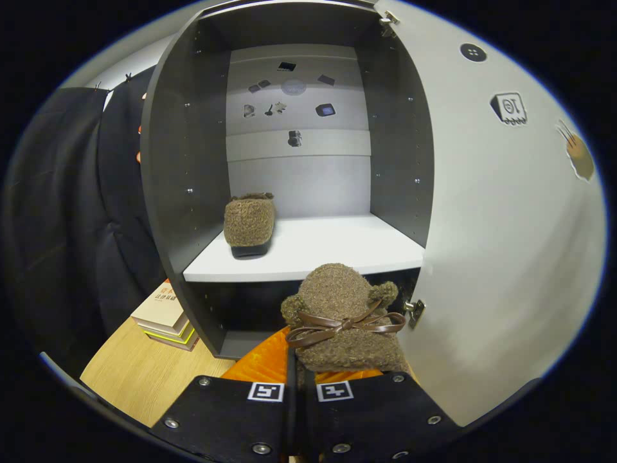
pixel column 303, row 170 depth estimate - 46.7 cm
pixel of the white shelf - column 331, row 247
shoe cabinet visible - Yes
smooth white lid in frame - No
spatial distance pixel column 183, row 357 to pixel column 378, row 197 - 63.9 cm
